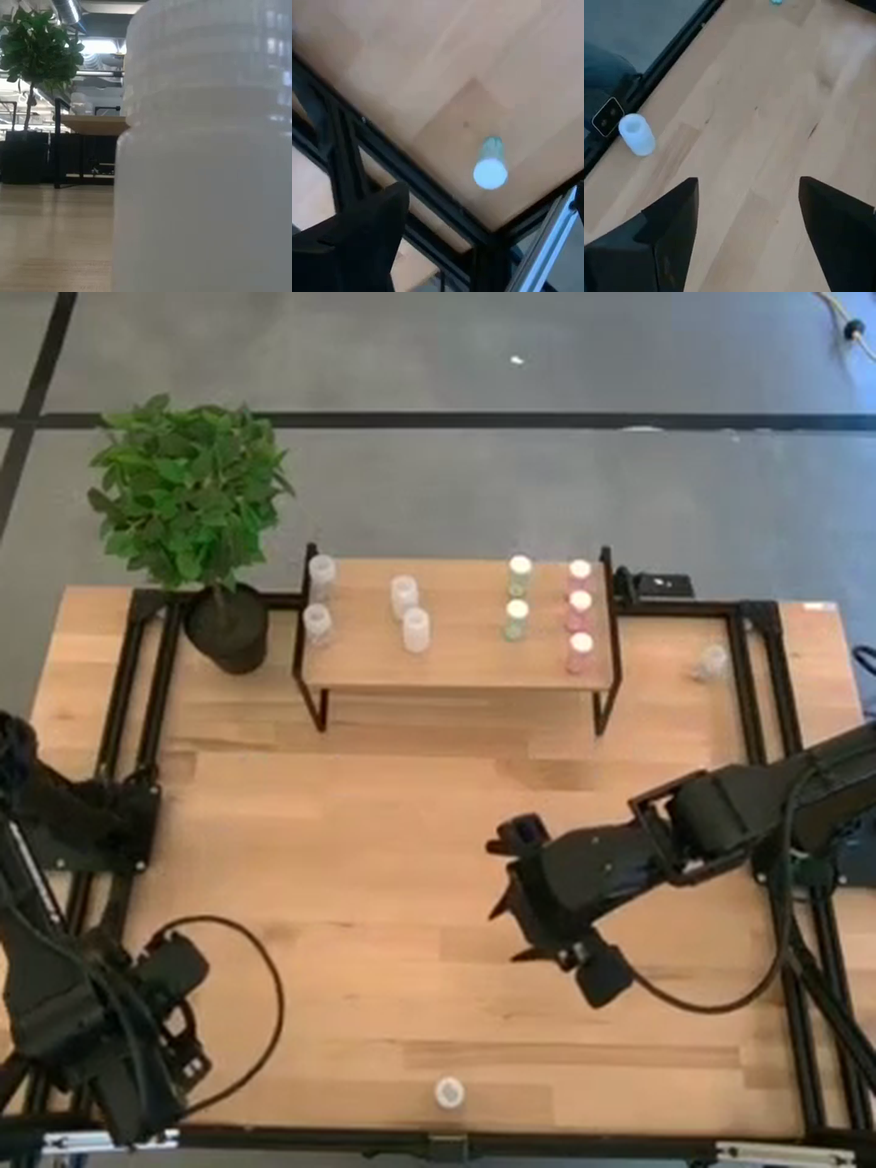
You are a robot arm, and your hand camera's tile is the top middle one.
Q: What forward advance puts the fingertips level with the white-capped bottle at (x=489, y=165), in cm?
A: 9.4 centimetres ahead.
